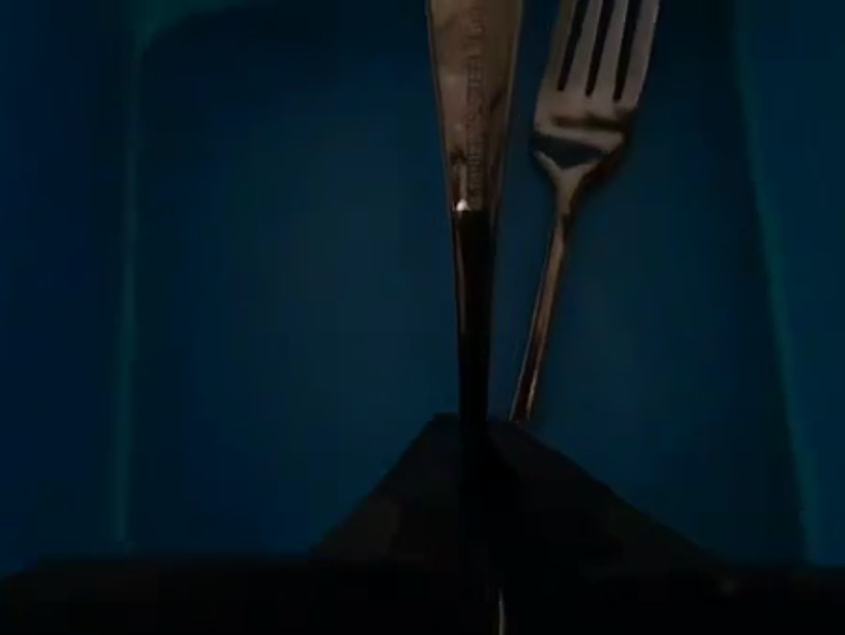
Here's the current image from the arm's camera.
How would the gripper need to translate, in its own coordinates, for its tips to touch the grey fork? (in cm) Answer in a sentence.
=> Using the gripper's own axes, the move from the fingertips to the grey fork is 2.8 centimeters right, 6.1 centimeters up and 6.3 centimeters forward.
